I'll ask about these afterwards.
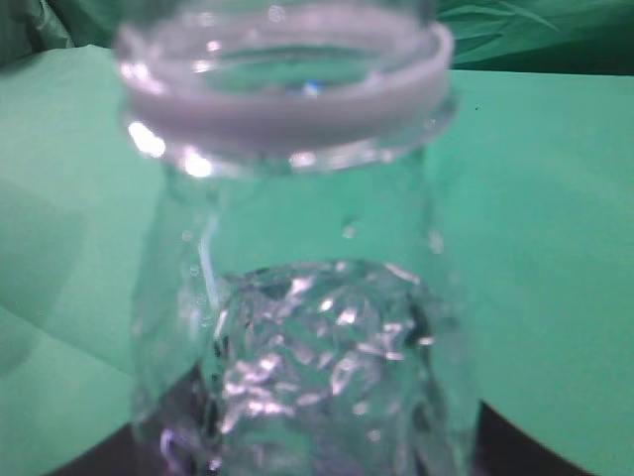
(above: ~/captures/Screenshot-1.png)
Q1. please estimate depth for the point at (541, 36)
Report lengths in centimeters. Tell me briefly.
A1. The camera is 40.0 centimetres from the point at (541, 36).

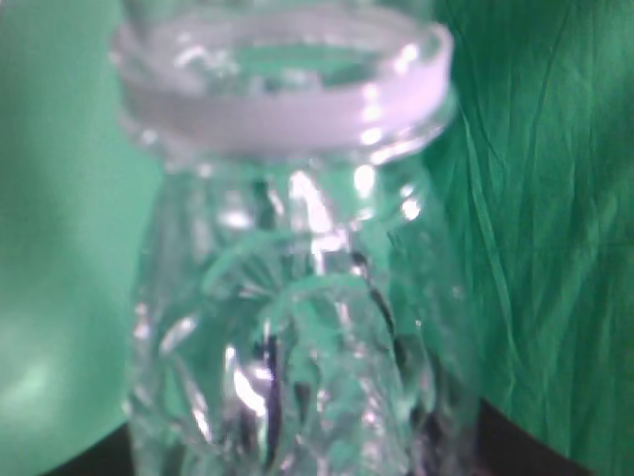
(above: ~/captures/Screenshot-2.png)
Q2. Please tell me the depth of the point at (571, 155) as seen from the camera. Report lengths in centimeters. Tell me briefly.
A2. It's 36.3 centimetres away.

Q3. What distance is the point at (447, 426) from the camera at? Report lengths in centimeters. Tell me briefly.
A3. About 7.8 centimetres from the camera.

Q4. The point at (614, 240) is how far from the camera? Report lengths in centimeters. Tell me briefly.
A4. Around 34.7 centimetres.

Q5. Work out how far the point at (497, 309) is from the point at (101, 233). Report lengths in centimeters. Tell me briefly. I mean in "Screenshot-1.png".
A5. 25.2 centimetres

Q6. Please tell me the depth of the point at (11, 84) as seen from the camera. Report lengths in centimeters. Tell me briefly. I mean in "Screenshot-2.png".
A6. It's about 14.9 centimetres away.

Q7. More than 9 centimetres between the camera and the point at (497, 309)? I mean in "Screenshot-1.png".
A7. Yes.

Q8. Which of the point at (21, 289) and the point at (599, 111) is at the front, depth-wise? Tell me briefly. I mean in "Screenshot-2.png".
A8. It's the point at (21, 289).

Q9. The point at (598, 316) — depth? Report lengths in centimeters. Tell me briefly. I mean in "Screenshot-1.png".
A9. Roughly 20.5 centimetres.

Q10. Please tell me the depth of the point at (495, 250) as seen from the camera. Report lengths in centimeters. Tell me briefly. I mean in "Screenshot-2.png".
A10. Its depth is about 38.2 centimetres.

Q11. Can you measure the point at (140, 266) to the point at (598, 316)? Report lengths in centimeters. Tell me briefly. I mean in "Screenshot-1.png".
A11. Straight line: 24.0 centimetres.

